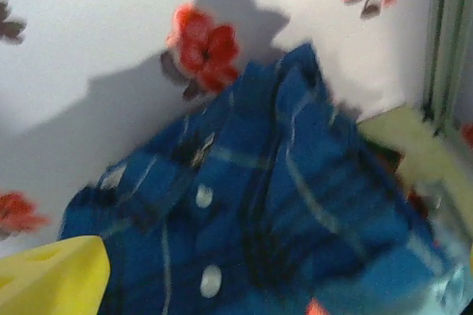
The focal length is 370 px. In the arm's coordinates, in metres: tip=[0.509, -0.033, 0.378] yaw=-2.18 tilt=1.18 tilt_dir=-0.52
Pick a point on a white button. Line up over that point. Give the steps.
White button: pixel (211, 275)
Spot straight below the gripper: below the picture
Offset right in the picture ~ -0.080 m
Offset up in the picture ~ 0.040 m
Picture right, in the arm's axes = (cos(yaw), sin(yaw)) = (cos(-2.18), sin(-2.18)) = (-0.572, -0.820)
Picture up, in the arm's axes = (-sin(yaw), cos(yaw)) = (0.820, -0.572)
Move = offset right * picture right + offset up * picture up = -0.080 * (-0.572, -0.820) + 0.040 * (0.820, -0.572) = (0.079, 0.043) m
Target = tip + move = (0.509, -0.033) + (0.079, 0.043) = (0.588, 0.010) m
Length of the move = sqrt(0.079**2 + 0.043**2) = 0.090 m
Lined up already (within 0.02 m)? 0.090 >= 0.02, so no
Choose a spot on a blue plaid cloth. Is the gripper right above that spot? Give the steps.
Blue plaid cloth: pixel (261, 193)
Spot straight below the gripper: below the picture
Offset right in the picture ~ -0.047 m
Offset up in the picture ~ 0.092 m
Picture right, in the arm's axes = (cos(yaw), sin(yaw)) = (cos(-2.18), sin(-2.18)) = (-0.572, -0.820)
Picture up, in the arm's axes = (-sin(yaw), cos(yaw)) = (0.820, -0.572)
Move = offset right * picture right + offset up * picture up = -0.047 * (-0.572, -0.820) + 0.092 * (0.820, -0.572) = (0.102, -0.014) m
Target = tip + move = (0.509, -0.033) + (0.102, -0.014) = (0.611, -0.047) m
Length of the move = sqrt(0.102**2 + (-0.014)**2) = 0.103 m
Lined up (within 0.02 m)? 0.103 >= 0.02, so no
